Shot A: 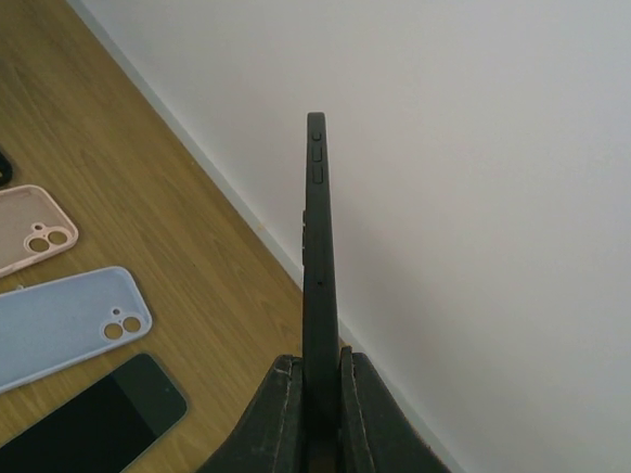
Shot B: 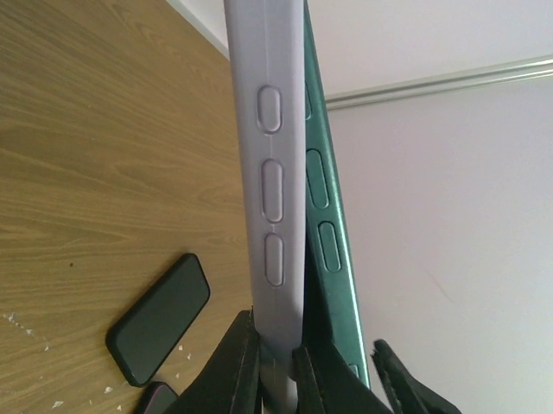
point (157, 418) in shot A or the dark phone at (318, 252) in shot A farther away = Point (157, 418) in shot A.
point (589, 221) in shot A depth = 15 inches.
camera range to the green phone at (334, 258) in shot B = 3 inches.
